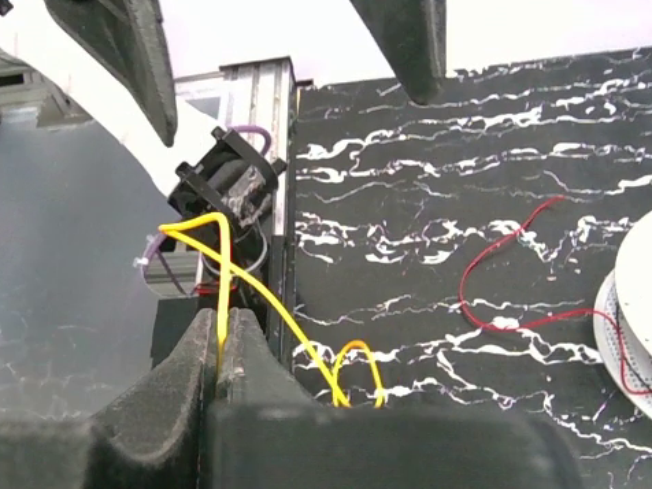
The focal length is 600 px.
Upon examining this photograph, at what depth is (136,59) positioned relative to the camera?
174mm

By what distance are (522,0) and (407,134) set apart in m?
0.21

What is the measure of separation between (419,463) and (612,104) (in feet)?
2.40

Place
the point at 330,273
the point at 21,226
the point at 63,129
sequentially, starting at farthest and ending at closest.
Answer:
the point at 63,129 → the point at 21,226 → the point at 330,273

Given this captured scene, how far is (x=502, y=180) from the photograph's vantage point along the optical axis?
24.86 inches

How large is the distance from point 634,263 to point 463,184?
196 millimetres

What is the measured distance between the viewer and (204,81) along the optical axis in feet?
2.59

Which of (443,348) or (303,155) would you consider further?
(303,155)

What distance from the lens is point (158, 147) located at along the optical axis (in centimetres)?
47.0

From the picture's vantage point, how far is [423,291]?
559 mm

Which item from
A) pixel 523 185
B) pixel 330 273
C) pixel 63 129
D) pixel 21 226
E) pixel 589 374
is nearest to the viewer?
pixel 589 374

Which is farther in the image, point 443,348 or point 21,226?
point 21,226

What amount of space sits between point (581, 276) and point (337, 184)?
25.2cm

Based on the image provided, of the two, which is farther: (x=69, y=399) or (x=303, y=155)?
(x=303, y=155)

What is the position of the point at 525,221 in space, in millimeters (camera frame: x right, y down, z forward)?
(189, -22, 596)

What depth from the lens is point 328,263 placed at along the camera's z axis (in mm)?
589

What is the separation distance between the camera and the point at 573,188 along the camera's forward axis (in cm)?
61.5

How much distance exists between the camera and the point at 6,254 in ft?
2.10

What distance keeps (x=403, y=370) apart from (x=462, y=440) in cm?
49.2

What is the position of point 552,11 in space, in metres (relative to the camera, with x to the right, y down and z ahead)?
(0.264, -0.275, 0.735)

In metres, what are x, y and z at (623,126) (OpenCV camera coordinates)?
(0.307, -0.123, 0.657)

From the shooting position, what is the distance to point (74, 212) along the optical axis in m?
0.67

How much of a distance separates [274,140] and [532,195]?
28.8 cm
